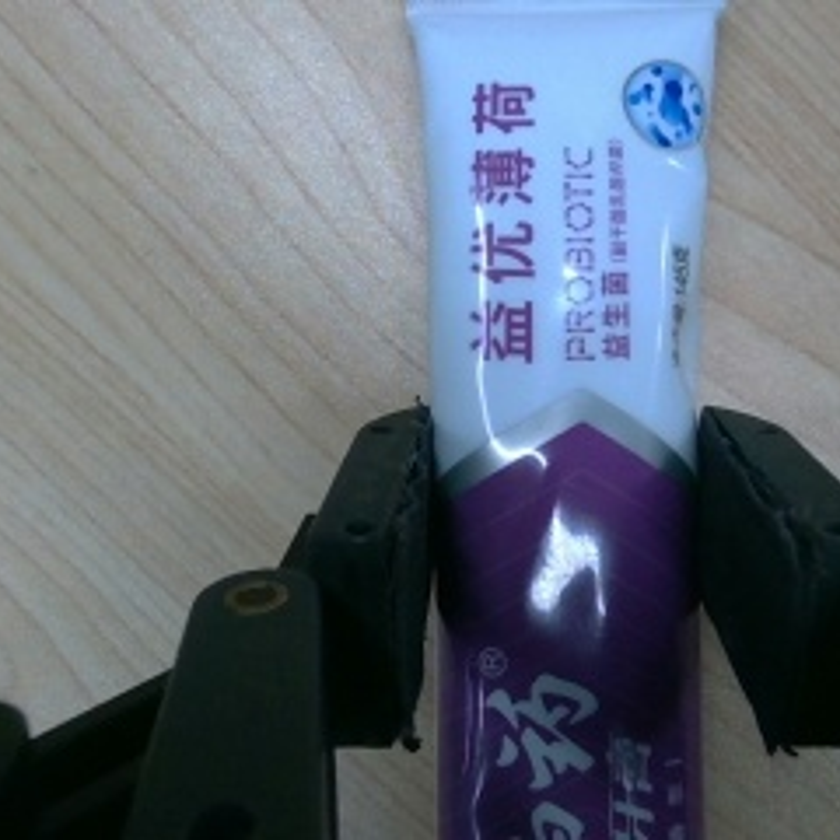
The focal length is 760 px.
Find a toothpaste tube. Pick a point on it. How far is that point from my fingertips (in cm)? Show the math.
Where the fingertips would meet: pixel (563, 464), depth ≈ 11.2 cm
Toothpaste tube: pixel (565, 351), depth ≈ 8.5 cm
Forward = object depth - fingertip depth = 8.5 - 11.2 = -2.7 cm
Right of the fingertips ≈ -0.2 cm
Down from the fingertips ≈ -1.4 cm
Distance = √(forward² + right² + down²) = √((-2.7)² + (-0.2)² + (-1.4)²) = 3.0 cm
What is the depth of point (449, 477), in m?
0.088
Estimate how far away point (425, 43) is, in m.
0.110
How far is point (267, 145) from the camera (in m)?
0.120
